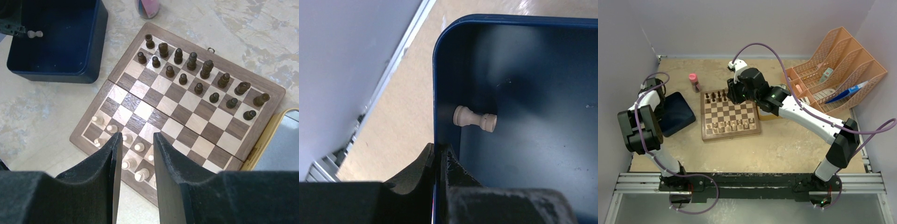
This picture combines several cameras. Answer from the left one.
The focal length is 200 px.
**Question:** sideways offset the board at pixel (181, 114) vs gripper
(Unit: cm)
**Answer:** 7.5 right

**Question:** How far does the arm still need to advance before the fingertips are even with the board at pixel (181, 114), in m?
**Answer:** 0.147

